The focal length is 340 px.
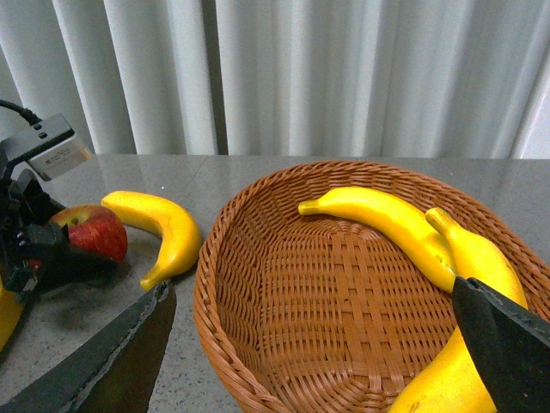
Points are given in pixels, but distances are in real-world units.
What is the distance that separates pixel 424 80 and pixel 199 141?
0.409 m

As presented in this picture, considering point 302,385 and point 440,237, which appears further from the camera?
point 440,237

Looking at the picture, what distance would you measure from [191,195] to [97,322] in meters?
0.237

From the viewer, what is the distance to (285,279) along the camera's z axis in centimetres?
32.0

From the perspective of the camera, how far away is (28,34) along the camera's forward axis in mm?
553

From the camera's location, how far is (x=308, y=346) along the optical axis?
256mm

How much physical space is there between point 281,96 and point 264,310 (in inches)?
16.98

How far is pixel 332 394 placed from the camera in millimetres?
224

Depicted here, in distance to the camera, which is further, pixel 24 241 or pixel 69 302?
pixel 69 302

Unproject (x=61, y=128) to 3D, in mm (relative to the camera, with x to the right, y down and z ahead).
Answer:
(-155, -59, 246)

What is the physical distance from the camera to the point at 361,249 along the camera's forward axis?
14.05 inches

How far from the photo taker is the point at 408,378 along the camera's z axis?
234 mm

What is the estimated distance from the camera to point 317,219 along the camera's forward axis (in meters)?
0.402

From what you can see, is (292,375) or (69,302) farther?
(69,302)

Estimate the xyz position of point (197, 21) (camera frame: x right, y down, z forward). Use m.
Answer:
(-0.122, -0.295, 0.532)

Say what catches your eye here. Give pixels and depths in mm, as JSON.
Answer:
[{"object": "wicker basket", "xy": [284, 361], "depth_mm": 244}]

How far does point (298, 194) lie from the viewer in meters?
0.404

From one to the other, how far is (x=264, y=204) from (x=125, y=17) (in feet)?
1.334
